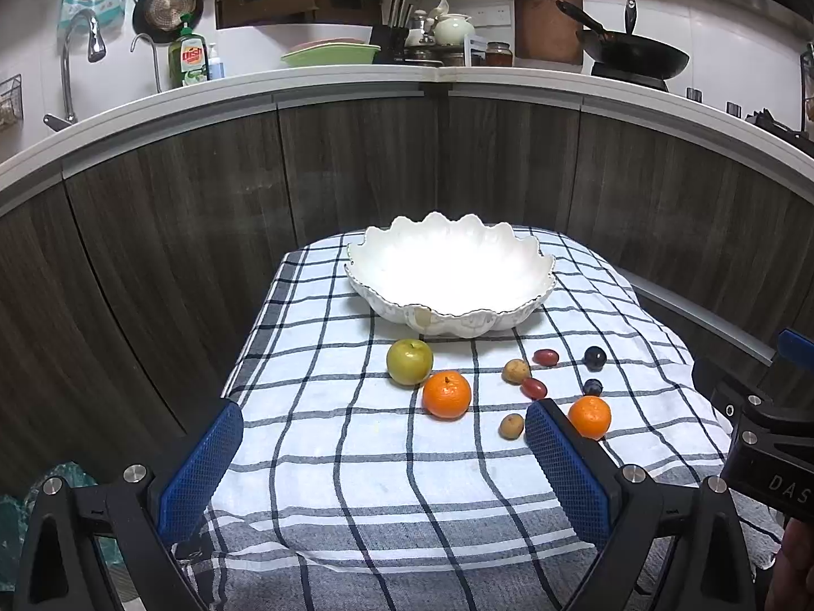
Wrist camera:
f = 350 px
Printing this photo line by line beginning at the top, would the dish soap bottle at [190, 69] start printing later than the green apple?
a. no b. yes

a

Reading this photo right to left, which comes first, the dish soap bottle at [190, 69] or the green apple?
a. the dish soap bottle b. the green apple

b

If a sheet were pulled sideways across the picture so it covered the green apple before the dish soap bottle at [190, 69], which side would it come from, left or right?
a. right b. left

a

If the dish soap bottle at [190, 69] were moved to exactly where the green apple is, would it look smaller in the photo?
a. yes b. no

b

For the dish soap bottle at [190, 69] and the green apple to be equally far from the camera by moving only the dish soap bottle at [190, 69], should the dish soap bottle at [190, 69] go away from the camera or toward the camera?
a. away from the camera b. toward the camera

b

